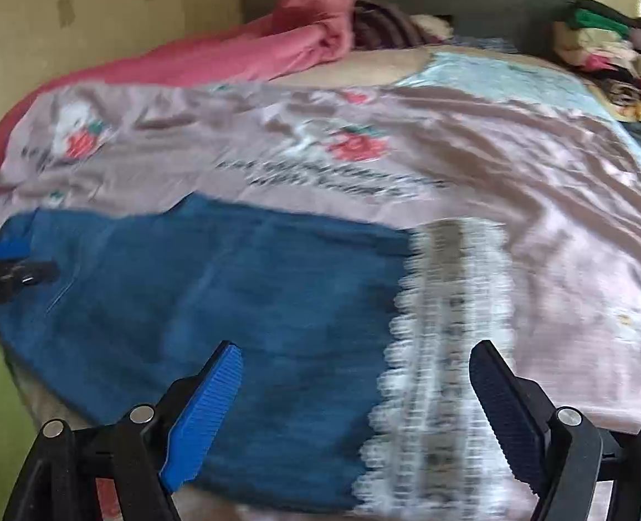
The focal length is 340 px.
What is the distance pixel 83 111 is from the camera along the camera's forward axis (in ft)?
1.854

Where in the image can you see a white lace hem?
(442, 366)

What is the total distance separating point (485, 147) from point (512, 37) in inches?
67.63

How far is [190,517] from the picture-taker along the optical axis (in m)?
0.135

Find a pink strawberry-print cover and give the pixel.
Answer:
(547, 193)

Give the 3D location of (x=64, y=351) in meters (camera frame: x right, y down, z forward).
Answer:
(-0.207, 0.071, 0.210)

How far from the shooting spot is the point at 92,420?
16.8 cm

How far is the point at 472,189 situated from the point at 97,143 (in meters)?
0.677

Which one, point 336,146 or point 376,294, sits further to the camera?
point 336,146

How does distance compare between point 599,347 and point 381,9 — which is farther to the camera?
point 381,9

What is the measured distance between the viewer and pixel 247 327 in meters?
0.207

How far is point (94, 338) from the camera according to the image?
0.215 m

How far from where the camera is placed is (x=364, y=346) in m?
0.188

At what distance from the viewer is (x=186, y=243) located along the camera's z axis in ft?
0.915

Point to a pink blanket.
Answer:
[298,32]

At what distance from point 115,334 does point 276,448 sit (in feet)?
0.482

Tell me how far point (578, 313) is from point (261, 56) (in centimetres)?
96.4

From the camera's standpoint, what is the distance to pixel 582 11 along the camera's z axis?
2.971 ft

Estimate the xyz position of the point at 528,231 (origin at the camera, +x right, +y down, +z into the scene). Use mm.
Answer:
(171, -24, 245)

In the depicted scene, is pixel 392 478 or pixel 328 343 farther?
pixel 328 343
